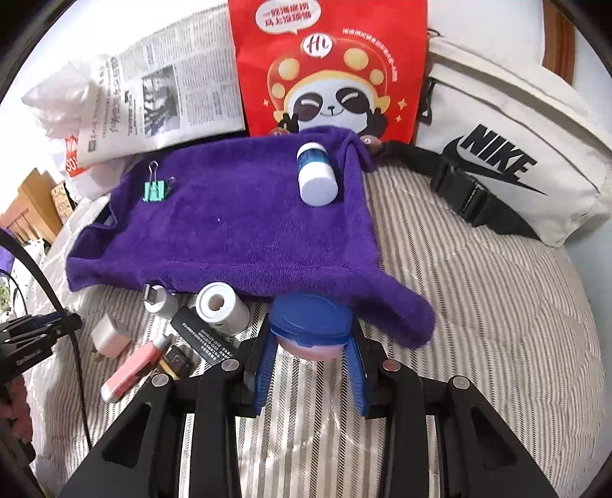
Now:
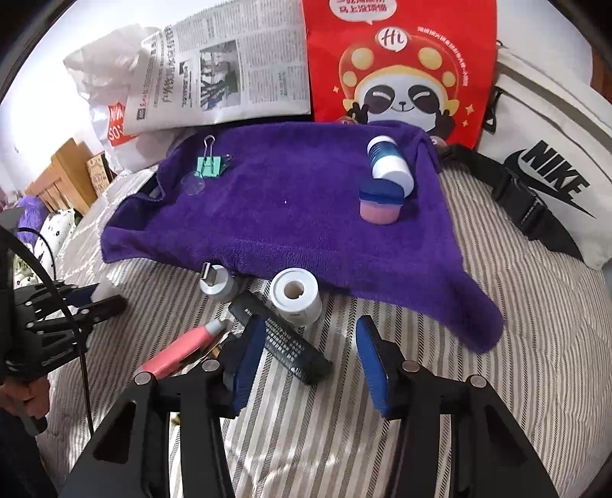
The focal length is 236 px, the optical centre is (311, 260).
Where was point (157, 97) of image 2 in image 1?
[106, 127]
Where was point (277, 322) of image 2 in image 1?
[209, 333]
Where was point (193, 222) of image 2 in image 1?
[141, 247]
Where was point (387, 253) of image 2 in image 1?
[311, 258]
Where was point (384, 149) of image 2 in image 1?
[311, 156]
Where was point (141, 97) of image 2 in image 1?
[91, 129]
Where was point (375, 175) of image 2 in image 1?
[300, 184]
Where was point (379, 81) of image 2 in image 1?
[306, 89]
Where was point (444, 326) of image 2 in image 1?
[370, 325]
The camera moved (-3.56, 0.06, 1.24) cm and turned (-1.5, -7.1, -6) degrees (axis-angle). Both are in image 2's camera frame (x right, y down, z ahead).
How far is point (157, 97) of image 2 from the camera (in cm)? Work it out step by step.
In image 1: (106, 127)
Lens distortion: too large to triangulate
Depth ≈ 22.0 cm
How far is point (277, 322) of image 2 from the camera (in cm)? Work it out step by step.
In image 1: (209, 333)
Lens distortion: too large to triangulate
Depth ≈ 14.6 cm
